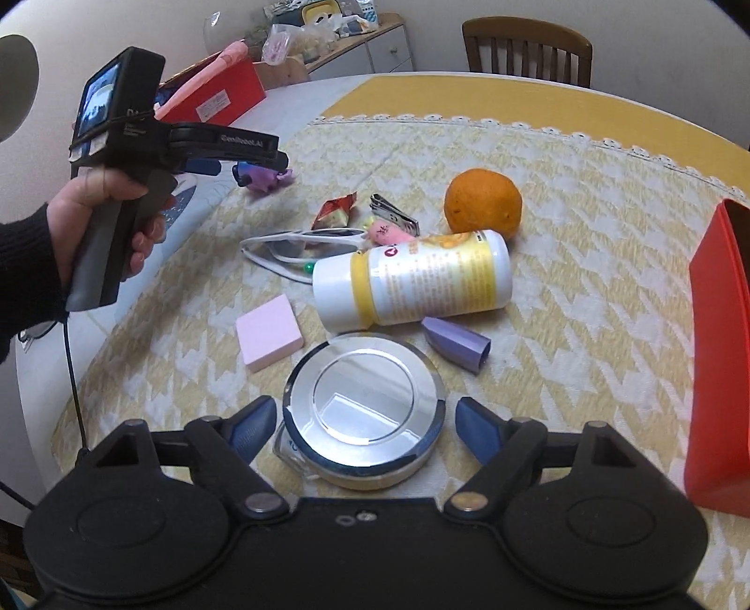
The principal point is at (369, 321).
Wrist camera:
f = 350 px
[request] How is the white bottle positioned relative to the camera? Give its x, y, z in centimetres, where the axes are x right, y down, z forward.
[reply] (3.7, -2.2, 17.6)
